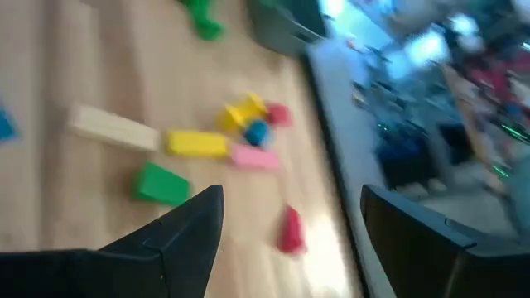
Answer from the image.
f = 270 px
Question: For my lab report, what is the width of the yellow block at (188, 143)? Answer in mm.
Answer: 27 mm

Question: Teleop here, how wide is the green wedge block at (162, 187) so I can set the jaws? Answer in mm.
Answer: 30 mm

Question: how far apart the pink bar at (249, 157) and the yellow block at (188, 143)
Answer in mm.
Answer: 85 mm

Question: which is nearer, the green wedge block at (162, 187) or the pink bar
Answer: the green wedge block

Question: I'd like the distance from the camera to the yellow block at (188, 143). Answer in mm.
Answer: 288 mm

